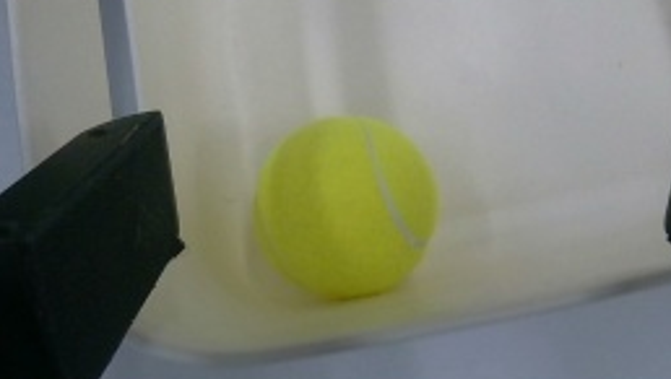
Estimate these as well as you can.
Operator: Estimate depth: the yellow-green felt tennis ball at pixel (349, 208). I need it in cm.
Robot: 22 centimeters, roughly.
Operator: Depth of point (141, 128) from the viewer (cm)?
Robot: It's roughly 9 centimeters from the lens.
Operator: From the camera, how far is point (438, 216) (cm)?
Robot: I'd estimate 24 centimeters.
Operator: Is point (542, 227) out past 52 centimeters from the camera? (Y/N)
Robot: N.
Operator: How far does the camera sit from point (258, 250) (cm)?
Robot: I'd estimate 24 centimeters.
